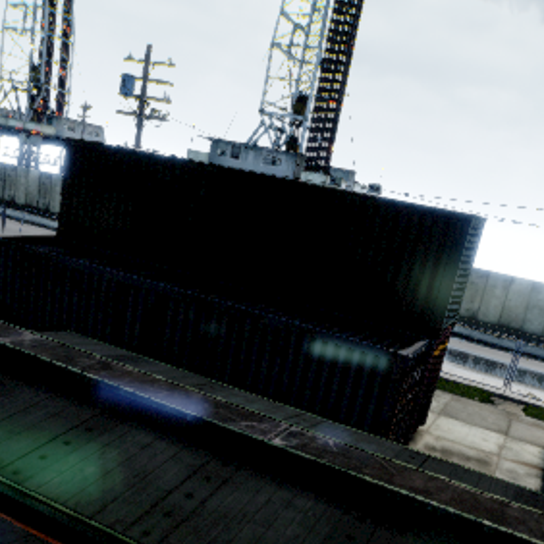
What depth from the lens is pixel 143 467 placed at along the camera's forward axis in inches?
175

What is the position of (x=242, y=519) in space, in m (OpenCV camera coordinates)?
(-0.20, 1.70, 4.00)

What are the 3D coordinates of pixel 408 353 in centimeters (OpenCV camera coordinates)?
(283, 176, 1276)

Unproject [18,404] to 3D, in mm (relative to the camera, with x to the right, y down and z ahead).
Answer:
(-2166, 1143, 5128)

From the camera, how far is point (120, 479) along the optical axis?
4.27 meters

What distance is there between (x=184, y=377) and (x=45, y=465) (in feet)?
8.69

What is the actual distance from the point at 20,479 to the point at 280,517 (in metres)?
1.85

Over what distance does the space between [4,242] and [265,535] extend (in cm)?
1544

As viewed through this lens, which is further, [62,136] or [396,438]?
[62,136]

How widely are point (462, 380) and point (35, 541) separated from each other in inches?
872

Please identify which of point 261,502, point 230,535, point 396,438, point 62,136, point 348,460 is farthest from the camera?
point 62,136

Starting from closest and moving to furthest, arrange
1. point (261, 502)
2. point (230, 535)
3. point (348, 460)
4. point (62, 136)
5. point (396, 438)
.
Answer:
point (230, 535) → point (261, 502) → point (348, 460) → point (396, 438) → point (62, 136)

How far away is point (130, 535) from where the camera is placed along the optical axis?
3.71 meters

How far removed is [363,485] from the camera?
4.40m

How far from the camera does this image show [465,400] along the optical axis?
21.1 m

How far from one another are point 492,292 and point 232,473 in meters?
33.8

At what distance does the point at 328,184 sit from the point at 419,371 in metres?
29.6

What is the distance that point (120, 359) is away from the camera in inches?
274

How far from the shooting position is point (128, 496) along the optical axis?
409 cm

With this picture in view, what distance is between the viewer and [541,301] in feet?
114

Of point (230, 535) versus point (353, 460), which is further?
point (353, 460)

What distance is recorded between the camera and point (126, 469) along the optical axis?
4.40 metres

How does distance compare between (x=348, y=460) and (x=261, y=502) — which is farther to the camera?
(x=348, y=460)
